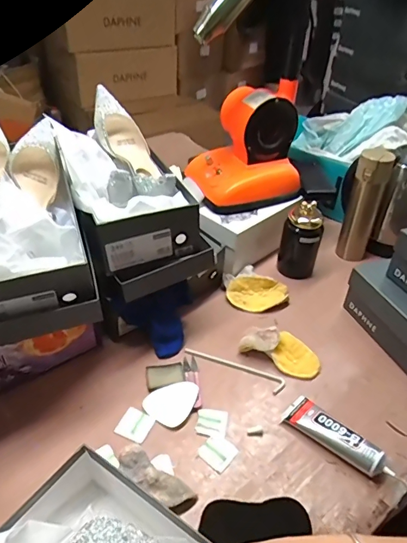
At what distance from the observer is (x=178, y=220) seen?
0.653 m

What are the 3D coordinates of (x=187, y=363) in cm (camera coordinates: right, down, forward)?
(-2.7, 15.1, 71.5)

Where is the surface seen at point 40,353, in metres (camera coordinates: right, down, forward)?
(-0.246, 0.125, 0.654)

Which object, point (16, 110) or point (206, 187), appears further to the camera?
point (16, 110)

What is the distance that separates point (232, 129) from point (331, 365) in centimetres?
49.7

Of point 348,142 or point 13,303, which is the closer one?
point 13,303

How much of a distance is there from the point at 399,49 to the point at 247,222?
0.600m

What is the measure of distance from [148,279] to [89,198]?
152mm

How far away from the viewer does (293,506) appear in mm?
513

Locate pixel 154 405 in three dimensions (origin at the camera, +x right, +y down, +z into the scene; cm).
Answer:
(-7.3, 20.2, 65.3)

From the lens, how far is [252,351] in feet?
2.393

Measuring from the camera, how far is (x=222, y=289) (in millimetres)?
851

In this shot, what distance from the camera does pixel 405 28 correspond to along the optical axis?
100.4 centimetres

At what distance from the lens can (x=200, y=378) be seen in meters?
0.692

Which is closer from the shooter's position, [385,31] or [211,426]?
[211,426]

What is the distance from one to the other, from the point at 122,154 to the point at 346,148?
0.541m

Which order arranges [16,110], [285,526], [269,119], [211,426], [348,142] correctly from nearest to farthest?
[285,526] < [211,426] < [269,119] < [348,142] < [16,110]

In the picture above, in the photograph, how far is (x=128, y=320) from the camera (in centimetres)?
71.4

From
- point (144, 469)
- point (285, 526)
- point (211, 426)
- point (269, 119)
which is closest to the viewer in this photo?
point (285, 526)

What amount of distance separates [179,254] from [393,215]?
537mm

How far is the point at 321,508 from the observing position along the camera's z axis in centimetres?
54.3

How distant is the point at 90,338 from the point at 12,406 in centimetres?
15.0

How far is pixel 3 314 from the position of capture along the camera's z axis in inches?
21.23
